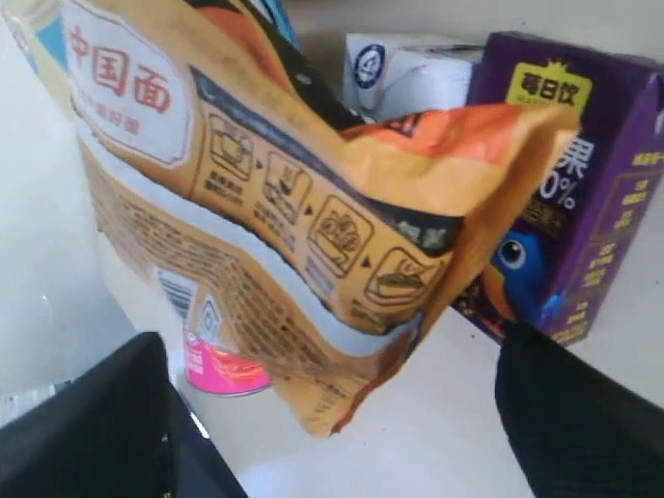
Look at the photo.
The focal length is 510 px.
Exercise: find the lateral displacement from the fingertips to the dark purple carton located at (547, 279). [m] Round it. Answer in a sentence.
Compared with the fingertips, the dark purple carton located at (547, 279) sits off to the side by 0.06m to the right.
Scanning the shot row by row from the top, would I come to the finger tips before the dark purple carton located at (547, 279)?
No.
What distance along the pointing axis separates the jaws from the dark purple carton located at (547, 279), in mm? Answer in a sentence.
Along where the gripper points, the separation between its tips and the dark purple carton located at (547, 279) is 25mm.
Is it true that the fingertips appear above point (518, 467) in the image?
Yes.
